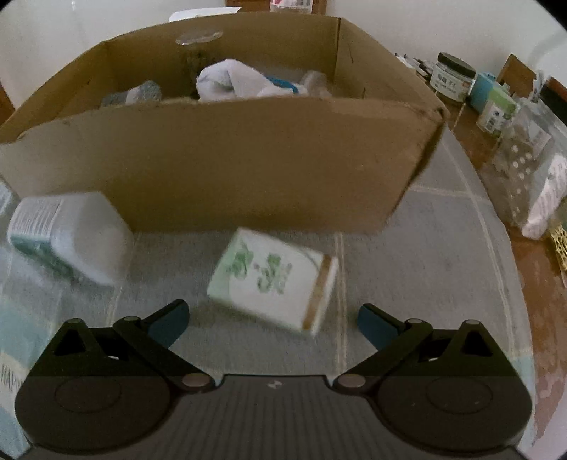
The longest side of the tissue box at (282, 283) is approximately 63 mm.
